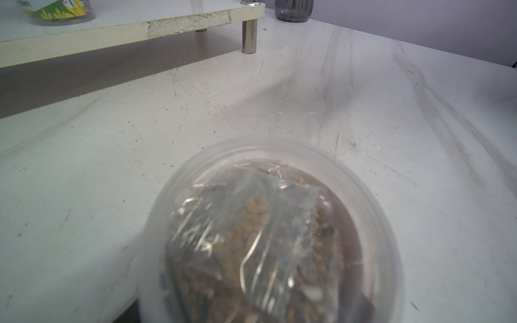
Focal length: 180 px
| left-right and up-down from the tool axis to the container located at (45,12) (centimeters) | 18.2 left, 12.4 up |
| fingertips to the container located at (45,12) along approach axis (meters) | 0.133 |
